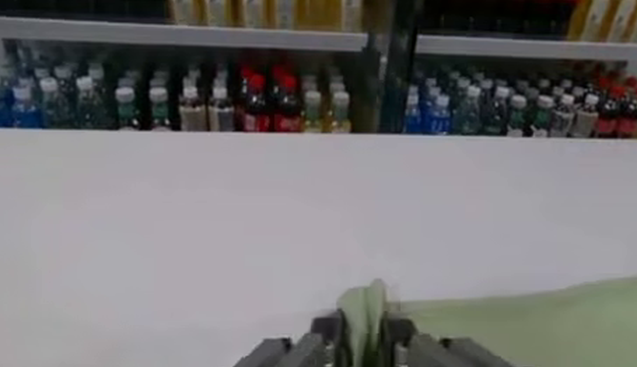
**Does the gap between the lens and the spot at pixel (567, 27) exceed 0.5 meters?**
yes

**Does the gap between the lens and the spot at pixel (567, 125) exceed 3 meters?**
no

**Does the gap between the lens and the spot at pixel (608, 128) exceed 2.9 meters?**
no

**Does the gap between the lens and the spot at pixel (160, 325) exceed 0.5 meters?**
no

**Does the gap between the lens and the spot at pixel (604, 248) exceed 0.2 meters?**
yes

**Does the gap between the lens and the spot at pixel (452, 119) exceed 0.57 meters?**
yes

